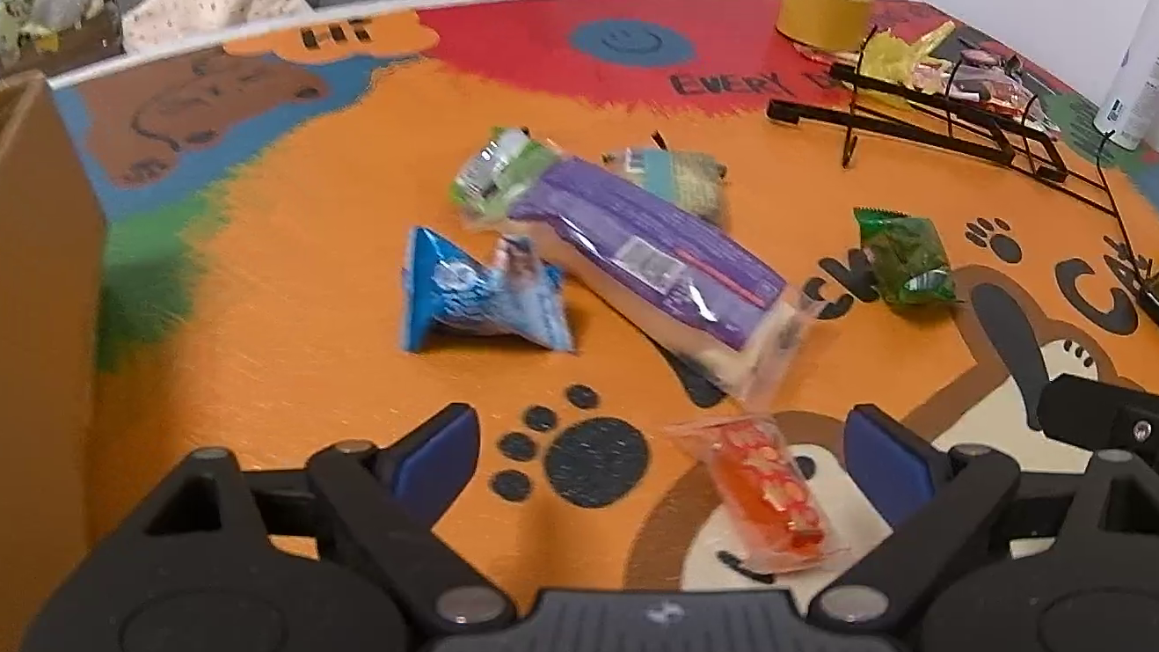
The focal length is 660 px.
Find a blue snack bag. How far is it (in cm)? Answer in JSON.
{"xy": [451, 294], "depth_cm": 21.7}
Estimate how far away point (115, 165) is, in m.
0.271
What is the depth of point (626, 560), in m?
0.185
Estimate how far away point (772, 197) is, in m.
0.346
